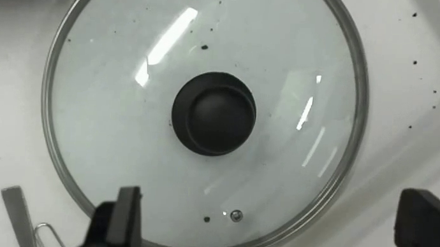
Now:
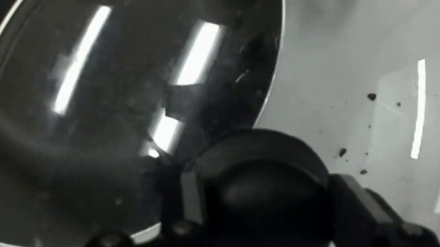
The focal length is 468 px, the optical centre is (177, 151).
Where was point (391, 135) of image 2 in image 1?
[241, 19]
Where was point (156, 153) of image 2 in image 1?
out of view
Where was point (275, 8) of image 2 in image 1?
out of view
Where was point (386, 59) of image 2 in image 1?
out of view
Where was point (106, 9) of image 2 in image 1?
out of view
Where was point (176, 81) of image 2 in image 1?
out of view
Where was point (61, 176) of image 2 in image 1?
out of view
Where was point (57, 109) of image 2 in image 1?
out of view
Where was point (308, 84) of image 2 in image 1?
out of view
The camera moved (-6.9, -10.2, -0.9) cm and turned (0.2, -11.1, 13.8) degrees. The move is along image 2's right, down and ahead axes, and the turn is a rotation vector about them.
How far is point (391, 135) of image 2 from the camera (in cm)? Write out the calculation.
In image 1: (241, 19)
Lens distortion: small
Corrected for the turn = (241, 19) rotated by (-0.2, 11.1, -13.8) degrees = (301, -8)
Disparity in y = -8 - 135 = -143 px
Pixels from centre = -8 - 151 = -159 px
Depth = (focal length * move down - pixels from centre * move ahead) / disparity = (468 * (-10.2) - (-159) * (-0.9)) / (-143) = (-4773.6 - 143.1) / (-143) = -4916.7 / (-143) = 34.4 cm
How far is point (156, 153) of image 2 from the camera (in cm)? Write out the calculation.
In image 1: out of view, so can't triangulate
Estimated depth ≈ 21.6 cm
